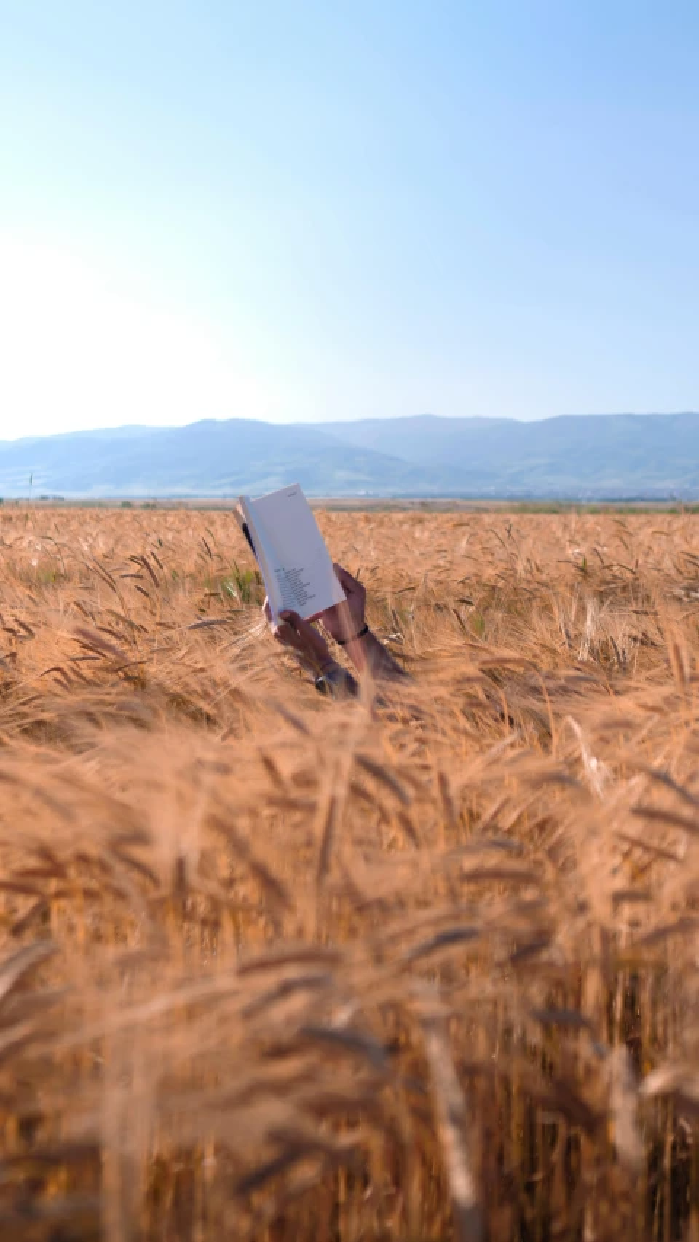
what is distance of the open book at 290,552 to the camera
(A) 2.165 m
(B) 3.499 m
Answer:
(A)
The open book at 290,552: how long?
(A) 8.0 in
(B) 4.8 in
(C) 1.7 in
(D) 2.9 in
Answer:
(A)
